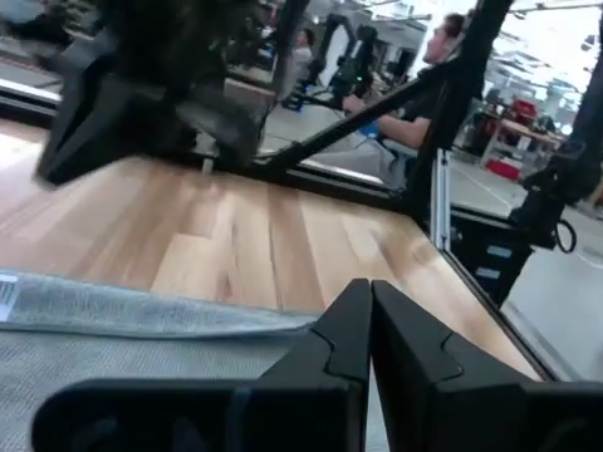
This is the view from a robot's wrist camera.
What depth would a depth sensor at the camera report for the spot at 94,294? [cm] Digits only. 26.1
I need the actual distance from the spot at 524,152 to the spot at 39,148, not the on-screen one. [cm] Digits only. 477.1
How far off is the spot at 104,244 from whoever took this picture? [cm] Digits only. 33.9
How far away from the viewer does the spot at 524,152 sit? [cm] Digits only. 429.5
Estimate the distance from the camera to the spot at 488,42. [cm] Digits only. 52.5
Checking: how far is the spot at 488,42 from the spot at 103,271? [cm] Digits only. 53.0
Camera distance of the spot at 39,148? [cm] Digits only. 47.5
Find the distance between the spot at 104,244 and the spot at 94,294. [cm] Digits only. 8.7
